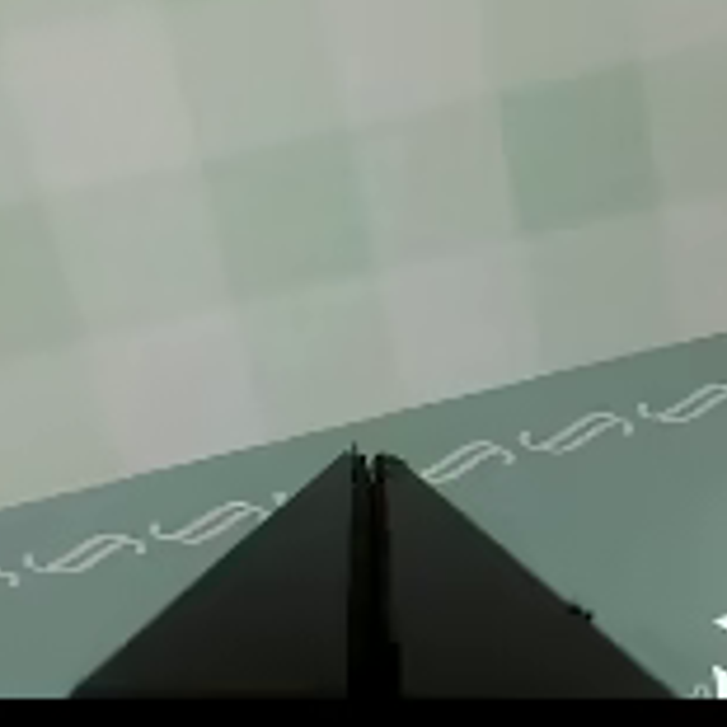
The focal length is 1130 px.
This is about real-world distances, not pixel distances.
Report the point-to-point distance between the point at (630,279) and the point at (457,213). Round it.
2 inches.
the point at (30,208) further than 20 inches from cam
Nope.
How far does the point at (696,316) sit from the point at (30,208)? Round it.
7 inches.
What distance separates the point at (199,39) from the camera? Round it.
11 inches.
What depth does the camera see the point at (569,44) at? Round it.
11 inches.
Estimate the real-world distance between the point at (161,110) and the point at (569,44). Round it.
4 inches.
Give me the range from the camera to the point at (696,316). Round it.
12 inches.
What distance separates the point at (161,110) from the camera? Round it.
11 inches.
